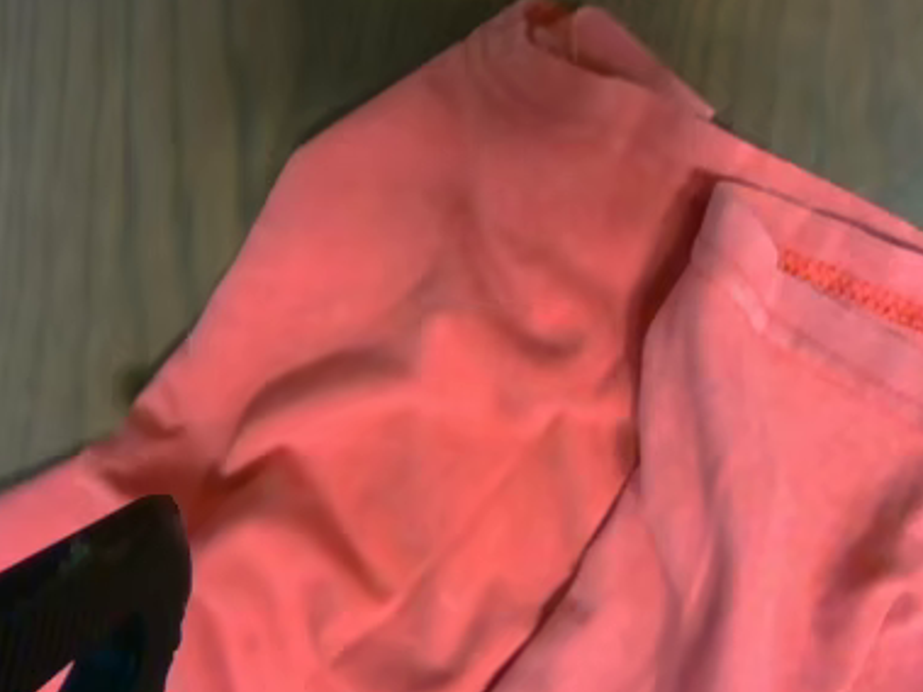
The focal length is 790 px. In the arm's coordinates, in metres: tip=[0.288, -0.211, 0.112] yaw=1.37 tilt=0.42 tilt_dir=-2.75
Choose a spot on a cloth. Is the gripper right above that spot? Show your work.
Cloth: at (580, 417)
Spot straight below the gripper: (677, 373)
Offset right in the picture ≈ -0.028 m
Offset up in the picture ≈ -0.017 m
Picture right, in the arm's axes = (cos(yaw), sin(yaw)) = (cos(1.37), sin(1.37)) = (0.199, 0.980)
Picture up, in the arm's axes = (-sin(yaw), cos(yaw)) = (-0.980, 0.199)
Move = offset right × picture right + offset up × picture up = -0.028 × (0.199, 0.980) + (-0.017) × (-0.980, 0.199) = (0.011, -0.031) m
Goal = tip + move = (0.288, -0.211) + (0.011, -0.031) = (0.299, -0.242) m
Distance to move = √(0.011² + (-0.031)²) = 0.033 m
Lined up (within 0.02 m)? 0.033 ≥ 0.02, so no
